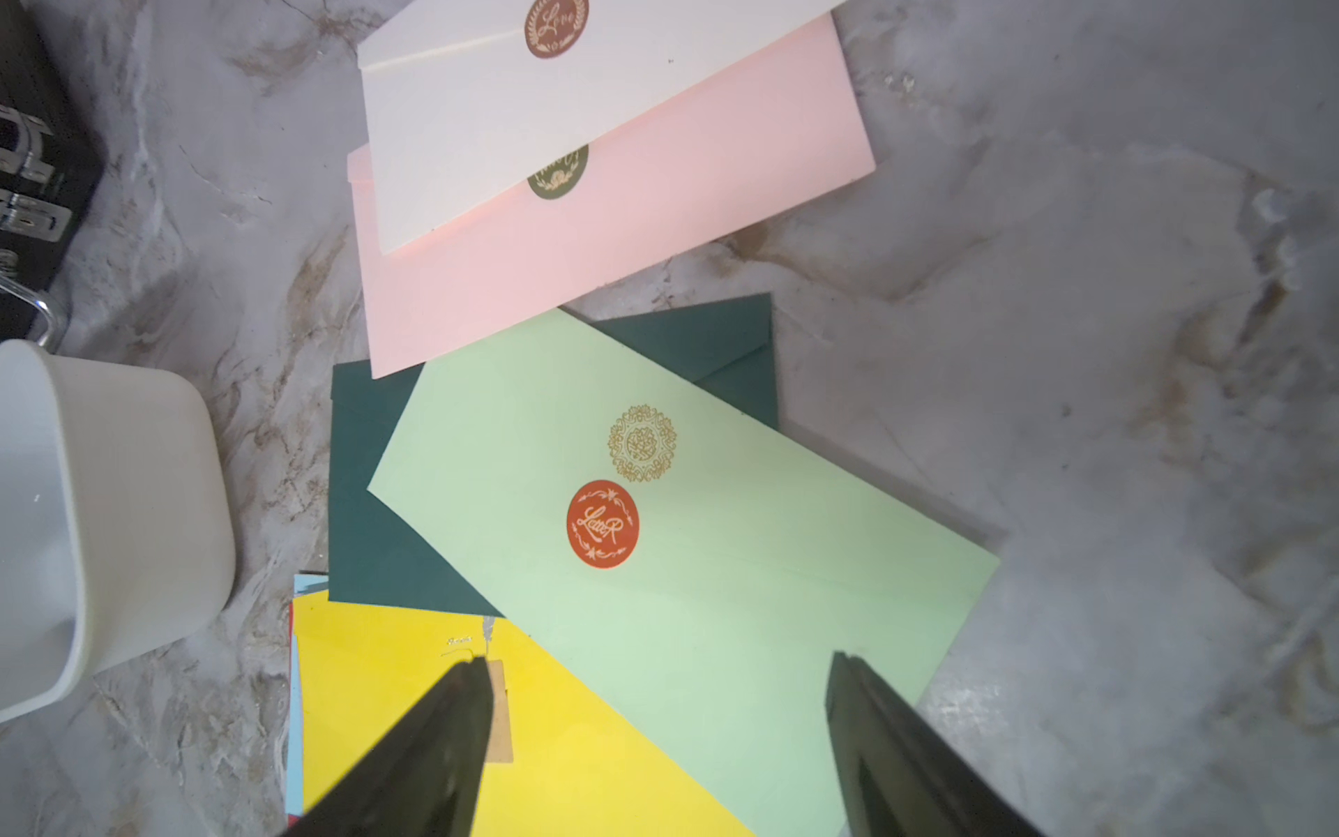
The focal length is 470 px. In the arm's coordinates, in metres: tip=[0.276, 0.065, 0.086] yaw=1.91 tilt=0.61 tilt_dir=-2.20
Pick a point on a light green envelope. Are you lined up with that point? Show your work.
Light green envelope: pixel (687, 579)
Where the gripper would land if it went straight down: (742, 577)
Gap right in the image ≈ -0.020 m
Gap up in the image ≈ -0.002 m
Image right, in the arm's axes = (cos(yaw), sin(yaw)) = (cos(1.91), sin(1.91)) = (-0.333, 0.943)
Image up, in the arm's axes = (-sin(yaw), cos(yaw)) = (-0.943, -0.333)
Move = gap right · image right + gap up · image up = -0.020 · (-0.333, 0.943) + (-0.002) · (-0.943, -0.333) = (0.009, -0.018) m
Target = tip + move = (0.276, 0.065) + (0.009, -0.018) = (0.285, 0.047) m
Distance to move = √(0.009² + (-0.018)²) = 0.02012 m
Lined up (within 0.02 m)? 0.02012 ≥ 0.02, so no
